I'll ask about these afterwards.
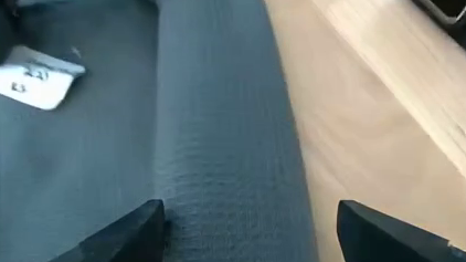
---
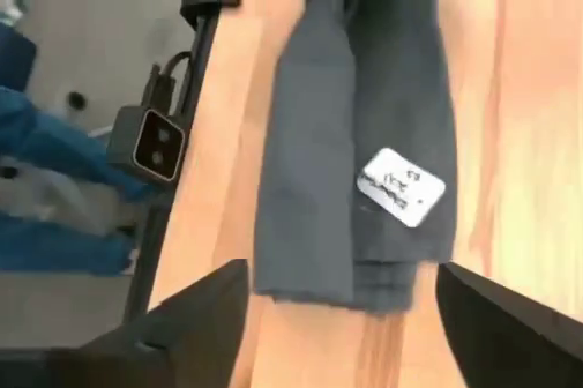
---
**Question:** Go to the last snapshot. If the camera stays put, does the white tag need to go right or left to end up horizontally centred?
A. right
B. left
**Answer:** B

